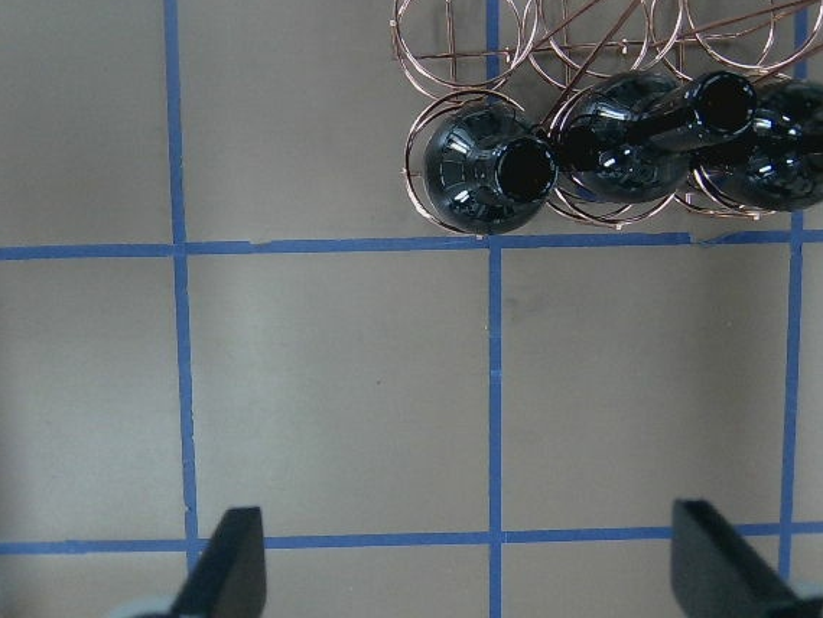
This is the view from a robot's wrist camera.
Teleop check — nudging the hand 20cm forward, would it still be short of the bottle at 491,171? No
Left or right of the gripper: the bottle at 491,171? Right
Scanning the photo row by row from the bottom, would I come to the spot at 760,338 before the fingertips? No
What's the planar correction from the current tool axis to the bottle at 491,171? Right by 1.9cm, up by 8.9cm
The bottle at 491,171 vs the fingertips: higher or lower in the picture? Higher
